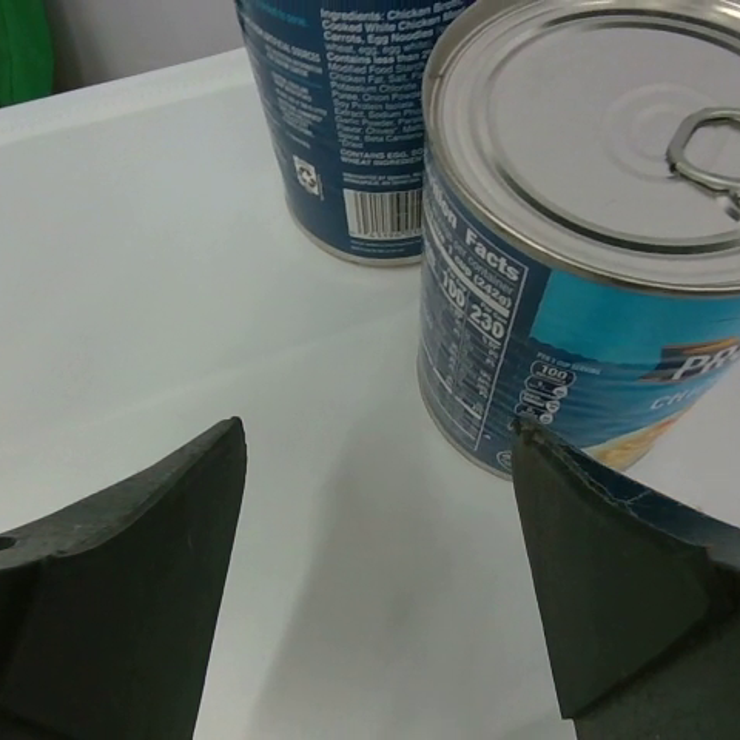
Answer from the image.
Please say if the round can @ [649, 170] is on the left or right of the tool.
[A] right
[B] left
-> A
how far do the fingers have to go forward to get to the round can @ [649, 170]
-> 1.1 centimetres.
